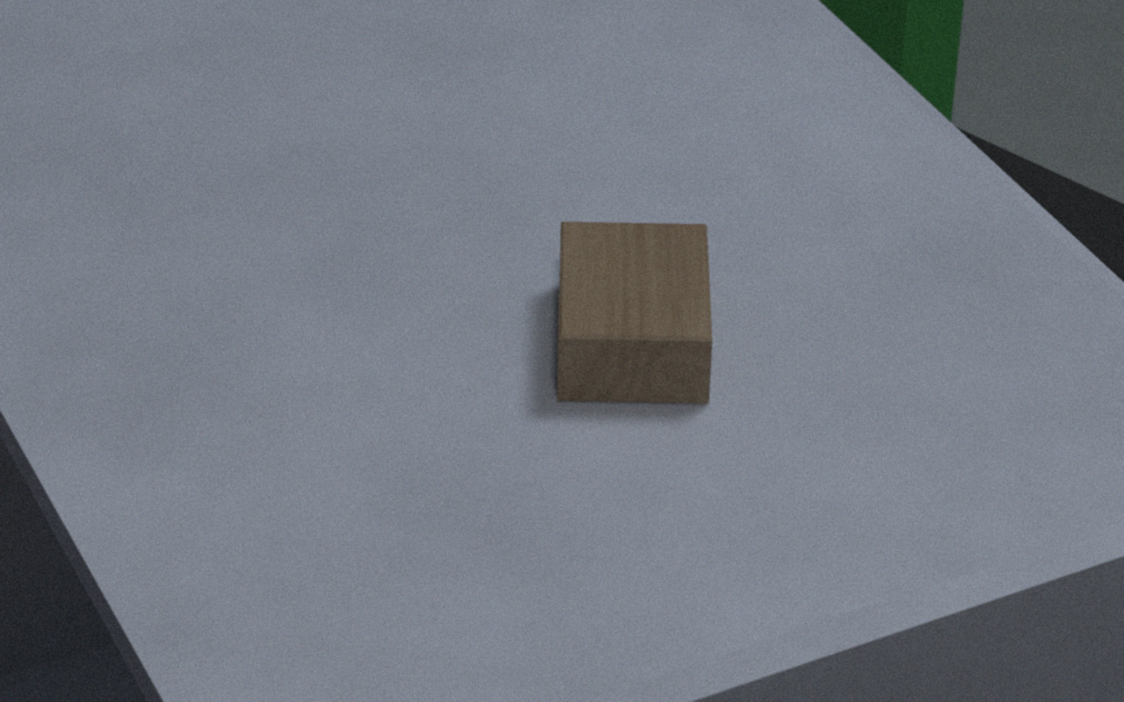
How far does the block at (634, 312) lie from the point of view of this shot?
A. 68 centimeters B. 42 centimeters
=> A. 68 centimeters
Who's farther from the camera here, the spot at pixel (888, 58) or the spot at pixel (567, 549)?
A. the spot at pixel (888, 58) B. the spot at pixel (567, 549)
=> A. the spot at pixel (888, 58)
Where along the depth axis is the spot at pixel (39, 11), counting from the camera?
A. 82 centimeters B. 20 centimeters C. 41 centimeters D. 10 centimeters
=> A. 82 centimeters
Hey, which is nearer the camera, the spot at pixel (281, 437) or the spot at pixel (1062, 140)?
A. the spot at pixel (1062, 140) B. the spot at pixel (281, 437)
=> B. the spot at pixel (281, 437)
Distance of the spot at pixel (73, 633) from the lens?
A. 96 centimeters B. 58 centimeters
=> A. 96 centimeters
